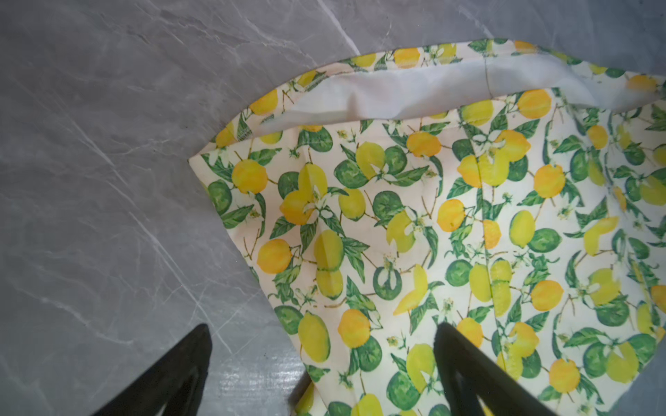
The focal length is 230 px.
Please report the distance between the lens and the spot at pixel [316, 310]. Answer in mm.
144 mm

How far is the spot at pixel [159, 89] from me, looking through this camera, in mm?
169 mm

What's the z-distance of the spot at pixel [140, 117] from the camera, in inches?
6.6 in

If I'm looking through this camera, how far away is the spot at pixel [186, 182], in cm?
17.1 cm

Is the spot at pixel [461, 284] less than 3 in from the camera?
no

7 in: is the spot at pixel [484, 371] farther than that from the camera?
no

